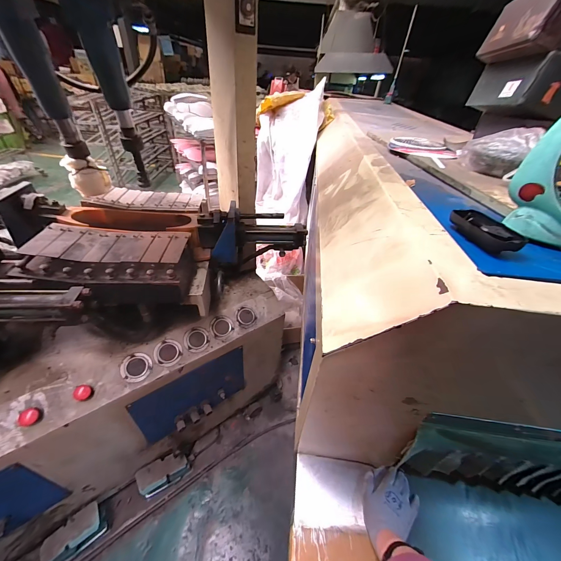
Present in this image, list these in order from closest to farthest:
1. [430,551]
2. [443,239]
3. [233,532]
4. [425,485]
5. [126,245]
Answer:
[443,239] < [430,551] < [425,485] < [126,245] < [233,532]

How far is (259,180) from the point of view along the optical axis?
6.640 feet

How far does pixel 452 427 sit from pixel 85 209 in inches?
46.49

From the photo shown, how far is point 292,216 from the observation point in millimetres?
1903

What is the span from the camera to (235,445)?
130.1 centimetres

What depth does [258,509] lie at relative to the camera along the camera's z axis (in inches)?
44.46

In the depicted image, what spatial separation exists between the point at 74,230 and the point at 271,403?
4.234 feet

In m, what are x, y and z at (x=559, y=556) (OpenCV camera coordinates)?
(0.626, 0.622, 0.570)

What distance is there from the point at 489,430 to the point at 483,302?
1.080ft

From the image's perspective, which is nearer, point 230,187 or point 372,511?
point 372,511

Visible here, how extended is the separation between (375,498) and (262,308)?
685 mm

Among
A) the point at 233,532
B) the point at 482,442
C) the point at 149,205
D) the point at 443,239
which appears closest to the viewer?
the point at 443,239

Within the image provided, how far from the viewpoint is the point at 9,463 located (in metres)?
0.67

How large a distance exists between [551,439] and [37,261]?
117.2 centimetres

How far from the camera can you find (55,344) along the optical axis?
836mm

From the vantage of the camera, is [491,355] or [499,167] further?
[491,355]

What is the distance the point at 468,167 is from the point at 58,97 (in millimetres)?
1161

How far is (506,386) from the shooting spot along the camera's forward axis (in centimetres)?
77.8

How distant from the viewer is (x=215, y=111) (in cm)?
89.2

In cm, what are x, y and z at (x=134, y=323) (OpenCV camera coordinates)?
(-48.4, 14.3, 84.3)

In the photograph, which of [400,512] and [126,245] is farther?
[126,245]

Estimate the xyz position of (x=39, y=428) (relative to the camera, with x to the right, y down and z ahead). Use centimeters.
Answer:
(-65.4, 40.3, 69.0)

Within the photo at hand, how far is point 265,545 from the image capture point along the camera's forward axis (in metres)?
1.05
